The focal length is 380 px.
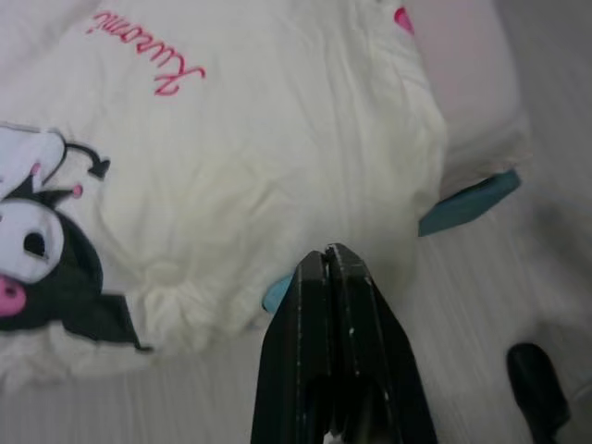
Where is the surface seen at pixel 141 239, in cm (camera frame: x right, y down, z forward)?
(-14.0, 1.6, 32.8)

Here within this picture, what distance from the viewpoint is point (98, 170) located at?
32.0 centimetres

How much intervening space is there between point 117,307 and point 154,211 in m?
0.104

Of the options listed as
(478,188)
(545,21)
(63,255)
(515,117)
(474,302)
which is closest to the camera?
(63,255)

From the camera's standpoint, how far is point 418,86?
1.158 feet

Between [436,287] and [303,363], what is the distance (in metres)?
0.680

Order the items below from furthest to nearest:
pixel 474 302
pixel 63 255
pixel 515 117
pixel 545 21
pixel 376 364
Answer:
pixel 545 21, pixel 474 302, pixel 515 117, pixel 63 255, pixel 376 364

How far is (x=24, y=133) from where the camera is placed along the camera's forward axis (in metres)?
0.331

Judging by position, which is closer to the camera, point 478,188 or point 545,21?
point 478,188

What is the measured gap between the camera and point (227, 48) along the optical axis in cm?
34.9

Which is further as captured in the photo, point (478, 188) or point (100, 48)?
point (478, 188)

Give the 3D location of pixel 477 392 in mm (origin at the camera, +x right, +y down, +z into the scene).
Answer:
(302, 291, 632)

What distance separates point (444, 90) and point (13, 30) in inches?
17.40

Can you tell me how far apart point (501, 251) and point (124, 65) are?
2.264 feet

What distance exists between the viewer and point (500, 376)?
2.100 ft

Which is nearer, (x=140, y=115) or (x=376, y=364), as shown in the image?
(x=376, y=364)

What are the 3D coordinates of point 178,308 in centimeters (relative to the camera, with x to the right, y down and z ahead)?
(-12.1, 8.8, 37.5)

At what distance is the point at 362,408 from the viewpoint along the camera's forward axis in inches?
2.57

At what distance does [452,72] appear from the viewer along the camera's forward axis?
382 millimetres

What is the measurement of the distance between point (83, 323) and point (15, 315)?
55 millimetres

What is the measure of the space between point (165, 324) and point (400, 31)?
382mm

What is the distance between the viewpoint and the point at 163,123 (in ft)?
1.078

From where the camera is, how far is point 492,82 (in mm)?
380
